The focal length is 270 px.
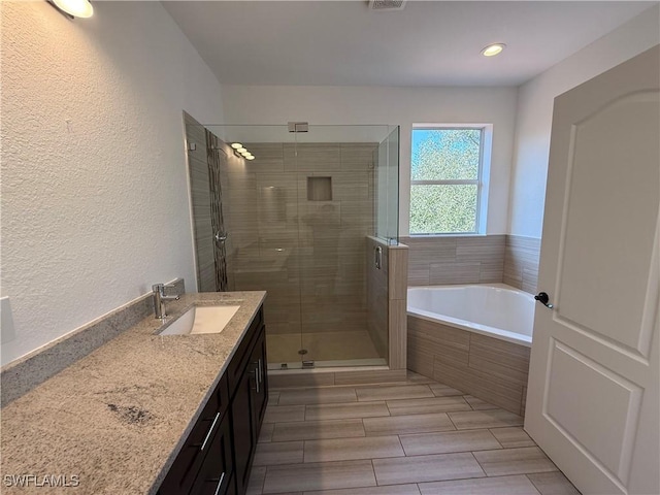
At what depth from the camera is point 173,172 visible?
174cm

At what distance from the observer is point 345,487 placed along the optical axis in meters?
1.40

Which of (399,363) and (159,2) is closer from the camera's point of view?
(159,2)

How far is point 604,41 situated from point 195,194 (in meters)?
3.23

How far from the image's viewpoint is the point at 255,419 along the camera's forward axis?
1.50 meters

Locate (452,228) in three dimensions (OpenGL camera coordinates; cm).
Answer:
(143, 22, -316)

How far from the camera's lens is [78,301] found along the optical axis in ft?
3.30

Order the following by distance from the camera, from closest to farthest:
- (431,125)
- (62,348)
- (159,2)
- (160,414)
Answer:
(160,414)
(62,348)
(159,2)
(431,125)

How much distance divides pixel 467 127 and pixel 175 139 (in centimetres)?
288

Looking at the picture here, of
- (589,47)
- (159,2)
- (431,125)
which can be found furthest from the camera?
(431,125)

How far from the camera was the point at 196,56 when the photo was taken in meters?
2.13

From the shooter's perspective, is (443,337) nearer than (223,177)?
Yes

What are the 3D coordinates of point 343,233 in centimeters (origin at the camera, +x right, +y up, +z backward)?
(15, 15, -296)

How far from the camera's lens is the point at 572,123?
135 centimetres

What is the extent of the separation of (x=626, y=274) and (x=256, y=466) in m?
2.02

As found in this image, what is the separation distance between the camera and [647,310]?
41.3 inches

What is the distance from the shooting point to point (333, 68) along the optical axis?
7.97ft

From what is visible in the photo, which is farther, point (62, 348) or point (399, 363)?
point (399, 363)

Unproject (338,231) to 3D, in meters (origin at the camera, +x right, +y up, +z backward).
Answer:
(0.10, 0.17, -2.96)

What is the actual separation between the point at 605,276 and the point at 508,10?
5.50ft

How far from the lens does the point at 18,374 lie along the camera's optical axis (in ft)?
2.54

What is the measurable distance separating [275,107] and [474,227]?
102 inches

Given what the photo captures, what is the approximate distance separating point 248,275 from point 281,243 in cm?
50
